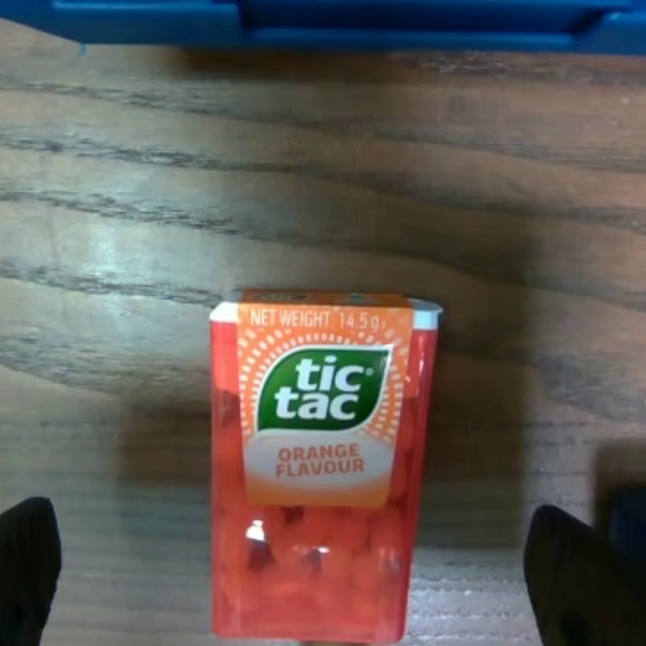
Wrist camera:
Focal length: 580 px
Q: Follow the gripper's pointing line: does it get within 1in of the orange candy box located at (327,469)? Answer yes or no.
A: Yes.
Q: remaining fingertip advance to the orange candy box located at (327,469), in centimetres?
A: ~0.9cm.
